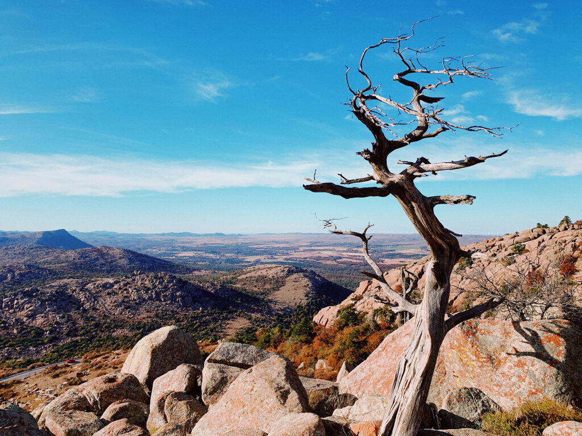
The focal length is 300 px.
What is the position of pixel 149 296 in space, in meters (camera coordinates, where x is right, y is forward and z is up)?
(-36.76, 77.69, -20.34)

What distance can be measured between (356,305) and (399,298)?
34.2 m

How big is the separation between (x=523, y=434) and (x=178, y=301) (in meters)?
80.1

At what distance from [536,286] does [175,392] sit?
15171mm

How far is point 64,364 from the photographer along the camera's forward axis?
36.7 metres

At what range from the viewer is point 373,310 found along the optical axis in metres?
34.4

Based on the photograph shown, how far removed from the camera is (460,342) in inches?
361

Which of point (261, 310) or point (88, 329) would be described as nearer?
point (88, 329)

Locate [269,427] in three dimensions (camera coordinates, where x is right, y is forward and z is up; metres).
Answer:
(-0.54, 7.61, -5.34)

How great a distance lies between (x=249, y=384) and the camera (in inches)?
354

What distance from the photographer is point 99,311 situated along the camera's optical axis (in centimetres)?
6938

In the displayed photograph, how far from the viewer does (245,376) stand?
9383 mm

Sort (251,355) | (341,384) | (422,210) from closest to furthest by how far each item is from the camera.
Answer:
(422,210) < (341,384) < (251,355)

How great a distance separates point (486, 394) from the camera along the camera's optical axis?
323 inches

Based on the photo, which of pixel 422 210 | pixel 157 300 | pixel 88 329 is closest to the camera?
pixel 422 210

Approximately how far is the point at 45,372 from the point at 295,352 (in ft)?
91.1

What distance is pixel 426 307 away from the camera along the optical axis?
20.1ft

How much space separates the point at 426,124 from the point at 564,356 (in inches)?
302

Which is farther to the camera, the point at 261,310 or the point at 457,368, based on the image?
the point at 261,310

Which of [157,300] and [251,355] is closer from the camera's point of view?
[251,355]

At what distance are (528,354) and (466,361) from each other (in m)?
1.56

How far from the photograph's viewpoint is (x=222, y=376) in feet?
36.1

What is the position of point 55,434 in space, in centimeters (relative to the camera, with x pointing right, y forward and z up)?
(-720, 914, -662)
